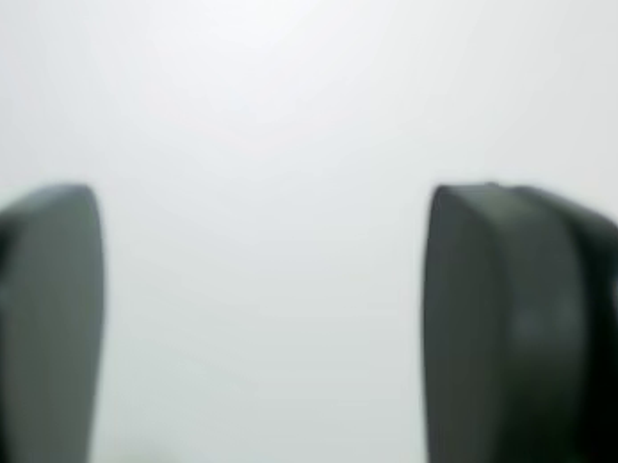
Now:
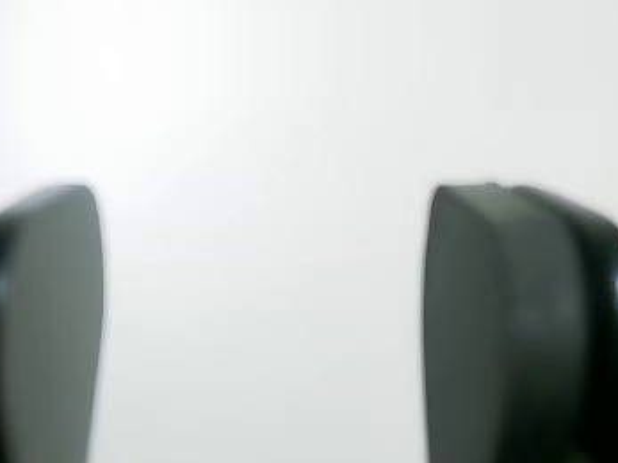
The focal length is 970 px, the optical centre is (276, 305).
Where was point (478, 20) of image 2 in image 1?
out of view
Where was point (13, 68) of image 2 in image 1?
out of view
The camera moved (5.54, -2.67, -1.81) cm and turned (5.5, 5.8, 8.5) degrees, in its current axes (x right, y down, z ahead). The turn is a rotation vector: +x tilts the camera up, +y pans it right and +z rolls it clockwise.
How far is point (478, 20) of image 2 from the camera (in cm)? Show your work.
Same point in image 1: out of view, so can't triangulate
Estimated depth: about 27.7 cm
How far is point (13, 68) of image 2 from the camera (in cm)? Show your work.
Same point in image 1: out of view, so can't triangulate
Estimated depth: about 23.6 cm
